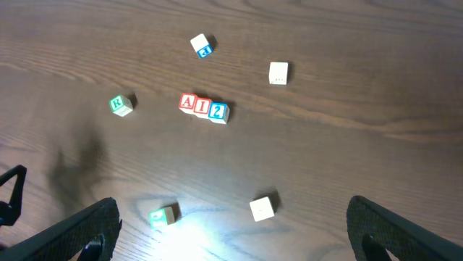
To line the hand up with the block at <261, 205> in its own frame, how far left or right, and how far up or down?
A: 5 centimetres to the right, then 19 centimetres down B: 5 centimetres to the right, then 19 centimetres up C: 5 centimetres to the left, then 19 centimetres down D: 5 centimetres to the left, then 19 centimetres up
A
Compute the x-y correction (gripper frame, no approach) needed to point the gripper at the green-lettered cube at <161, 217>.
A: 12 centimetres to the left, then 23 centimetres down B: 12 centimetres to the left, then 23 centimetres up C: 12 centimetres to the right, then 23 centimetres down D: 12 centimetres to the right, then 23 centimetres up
A
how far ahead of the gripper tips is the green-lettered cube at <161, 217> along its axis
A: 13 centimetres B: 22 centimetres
B
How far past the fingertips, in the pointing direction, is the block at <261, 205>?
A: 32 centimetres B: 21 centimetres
B
